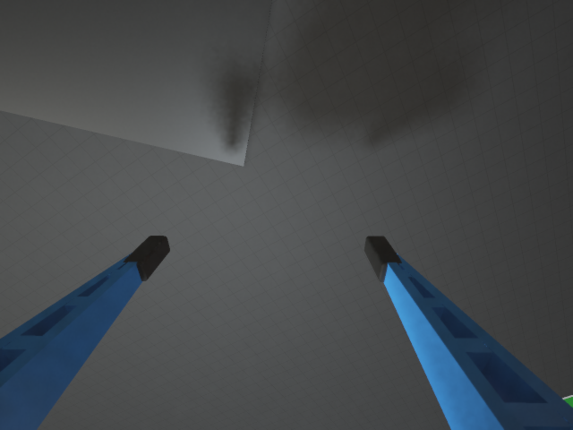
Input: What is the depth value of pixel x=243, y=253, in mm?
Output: 229 mm
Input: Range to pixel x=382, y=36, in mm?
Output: 162 mm
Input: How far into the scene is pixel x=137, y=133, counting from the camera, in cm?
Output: 18.2 cm
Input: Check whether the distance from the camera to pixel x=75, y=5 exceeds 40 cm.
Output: no
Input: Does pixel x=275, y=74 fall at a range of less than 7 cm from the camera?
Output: no
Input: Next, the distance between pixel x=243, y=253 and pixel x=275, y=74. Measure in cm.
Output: 15.1 cm
